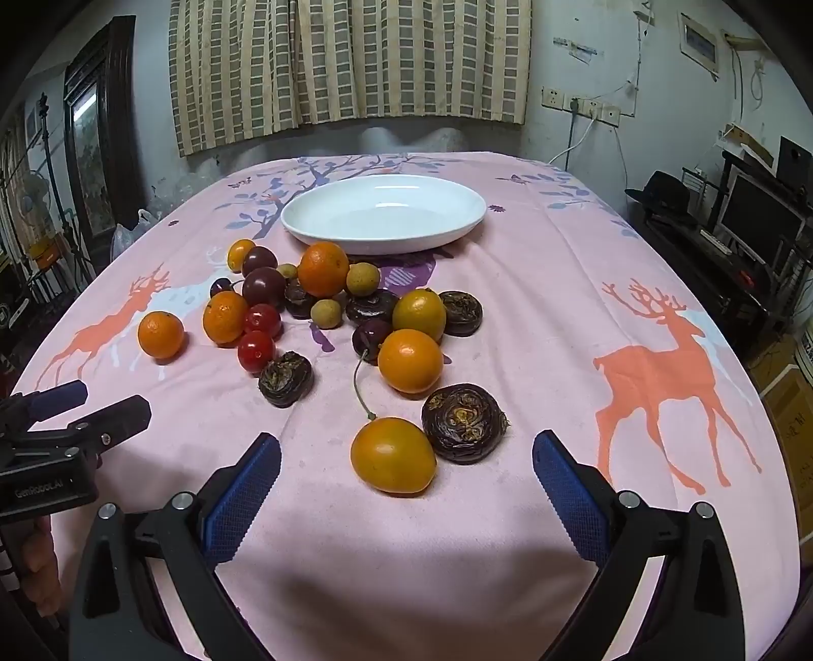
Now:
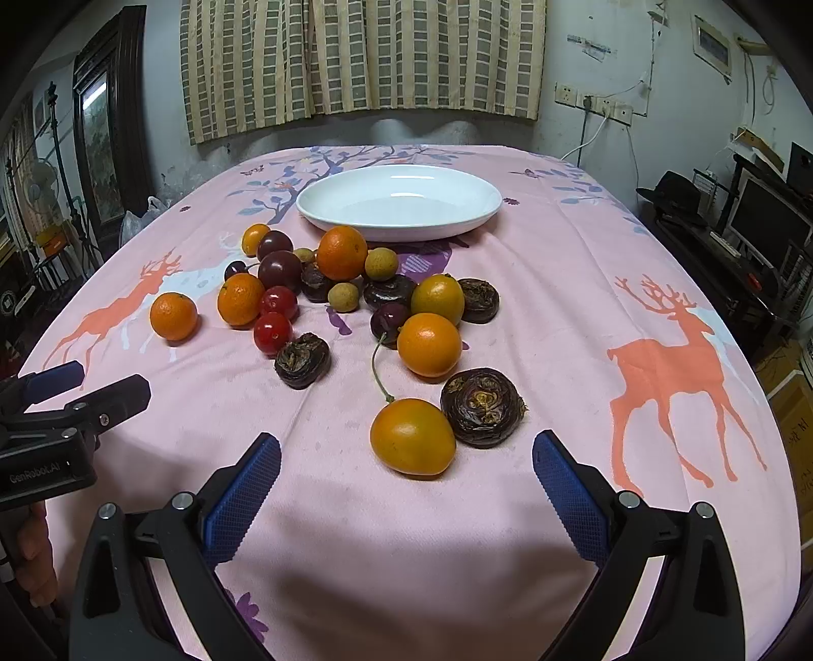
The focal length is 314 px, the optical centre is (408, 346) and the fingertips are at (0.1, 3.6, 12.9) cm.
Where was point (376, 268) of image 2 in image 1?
[358, 283]
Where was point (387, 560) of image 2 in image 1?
[372, 574]
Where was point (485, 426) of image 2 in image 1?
[465, 444]
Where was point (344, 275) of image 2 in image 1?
[326, 291]
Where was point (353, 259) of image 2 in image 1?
[335, 275]
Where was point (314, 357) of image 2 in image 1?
[296, 376]
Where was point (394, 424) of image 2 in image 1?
[374, 443]
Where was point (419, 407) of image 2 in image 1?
[398, 425]
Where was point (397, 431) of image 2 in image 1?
[376, 451]
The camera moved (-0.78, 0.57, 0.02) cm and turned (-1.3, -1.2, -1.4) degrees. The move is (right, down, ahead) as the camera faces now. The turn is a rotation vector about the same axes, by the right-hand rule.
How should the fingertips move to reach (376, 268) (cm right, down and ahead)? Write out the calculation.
Match in image 1: (358, 283)
Lens distortion: too large to triangulate
Depth by eye ≈ 22.6 cm
Right of the camera ≈ -2.3 cm
Down from the camera ≈ -5.8 cm
From the fingertips = (right, down, depth) - fingertips = (-2.3, -5.8, 22.6) - (0.1, 3.6, 12.9) = (-2.4, -9.4, 9.7) cm
Between the fingers? no
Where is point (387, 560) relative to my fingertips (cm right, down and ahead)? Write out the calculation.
Match in image 1: (372, 574)
Lens distortion: too large to triangulate
Depth by eye ≈ 11.9 cm
Right of the camera ≈ -1.0 cm
Down from the camera ≈ 9.8 cm
From the fingertips = (right, down, depth) - fingertips = (-1.0, 9.8, 11.9) - (0.1, 3.6, 12.9) = (-1.1, 6.2, -1.0) cm
Between the fingers? no
